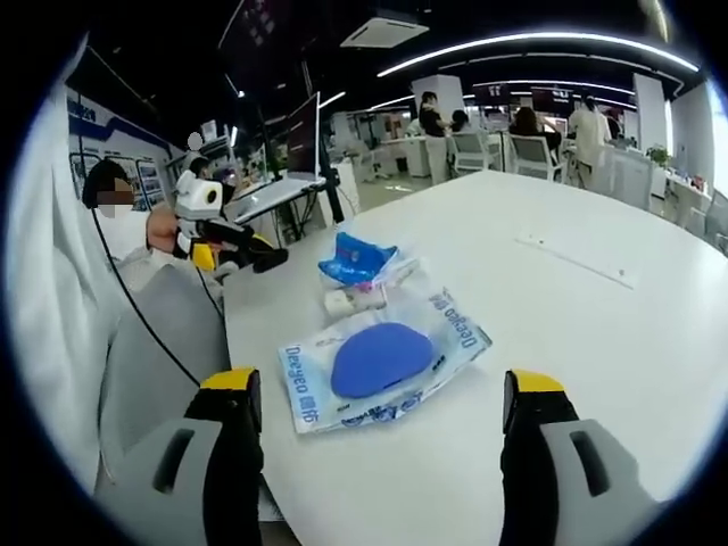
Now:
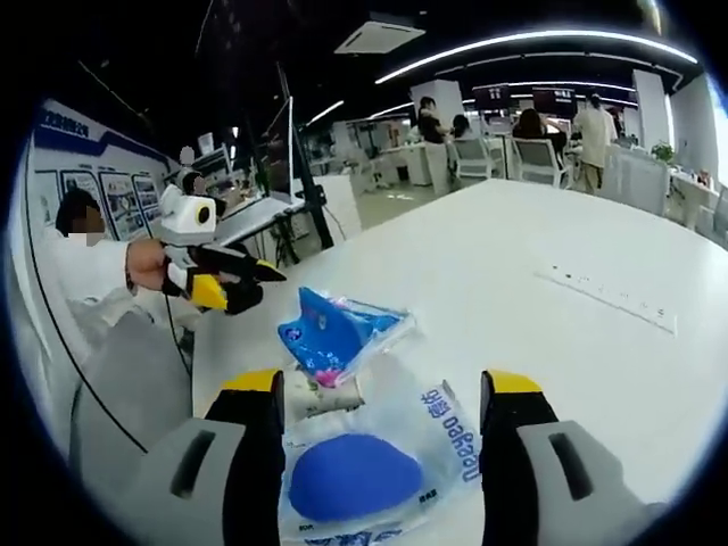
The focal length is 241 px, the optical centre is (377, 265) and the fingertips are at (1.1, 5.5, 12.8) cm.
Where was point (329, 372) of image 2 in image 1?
[364, 283]
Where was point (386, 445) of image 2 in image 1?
[406, 329]
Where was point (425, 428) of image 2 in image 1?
[433, 316]
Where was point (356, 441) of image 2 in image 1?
[384, 329]
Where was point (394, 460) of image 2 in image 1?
[411, 339]
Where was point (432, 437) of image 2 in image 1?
[438, 322]
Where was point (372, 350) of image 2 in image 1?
[394, 267]
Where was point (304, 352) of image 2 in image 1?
[344, 274]
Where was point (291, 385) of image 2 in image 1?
[331, 301]
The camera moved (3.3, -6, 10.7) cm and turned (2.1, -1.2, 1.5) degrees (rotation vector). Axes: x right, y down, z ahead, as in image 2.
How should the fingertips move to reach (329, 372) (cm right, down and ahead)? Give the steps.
Same point in image 1: (364, 283)
Lens distortion: too large to triangulate
Depth ≈ 18.5 cm
Right of the camera ≈ -4.0 cm
Down from the camera ≈ 9.0 cm
Offset = (right, down, depth) - fingertips = (-4.0, 9.0, 18.5) - (1.1, 5.5, 12.8) = (-5.1, 3.5, 5.7) cm
If I closed now, would that point be between the fingertips? no
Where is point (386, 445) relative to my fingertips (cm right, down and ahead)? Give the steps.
Same point in image 1: (406, 329)
Lens distortion: too large to triangulate
Depth ≈ 14.7 cm
Right of the camera ≈ 0.7 cm
Down from the camera ≈ 13.9 cm
Offset = (right, down, depth) - fingertips = (0.7, 13.9, 14.7) - (1.1, 5.5, 12.8) = (-0.4, 8.4, 1.9) cm
If I closed now, would that point be between the fingertips? no
